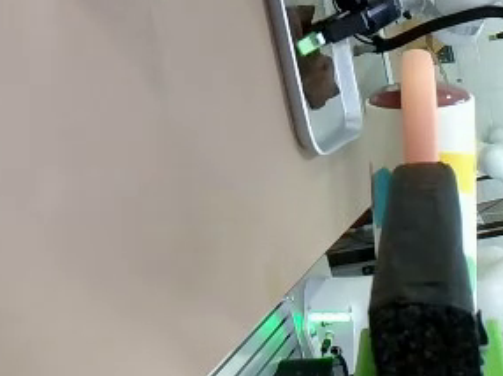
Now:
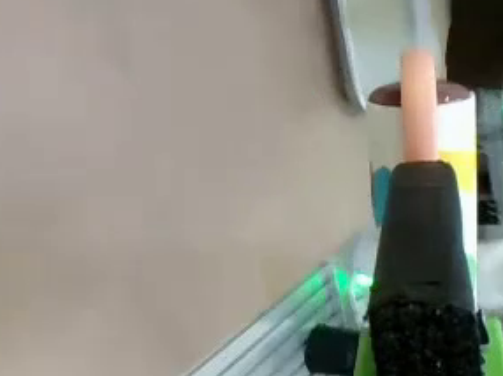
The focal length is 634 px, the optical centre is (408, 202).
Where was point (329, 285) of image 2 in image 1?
[287, 323]
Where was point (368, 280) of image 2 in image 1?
[320, 314]
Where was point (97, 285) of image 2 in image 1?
[157, 274]
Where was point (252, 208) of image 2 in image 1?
[251, 226]
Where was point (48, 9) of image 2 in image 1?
[111, 40]
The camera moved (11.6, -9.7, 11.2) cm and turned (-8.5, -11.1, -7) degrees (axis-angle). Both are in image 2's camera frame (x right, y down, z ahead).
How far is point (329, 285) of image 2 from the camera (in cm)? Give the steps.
In image 1: (287, 323)
Lens distortion: small
Corrected for the turn = (287, 323) rotated by (8.5, 11.1, 7) degrees = (404, 218)
Disparity in x = 404 - 329 = 75 px
Pixels from centre = 404 - 408 = -4 px
Depth = (focal length * move right - pixels from centre * move ahead) / disparity = (634 * 11.6 - (-4) * 11.2) / 75 = (7354.4 - (-44.8)) / 75 = 7399.2 / 75 = 98.7 cm
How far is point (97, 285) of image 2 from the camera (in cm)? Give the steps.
In image 1: (157, 274)
Lens distortion: too large to triangulate
Depth: about 42.3 cm
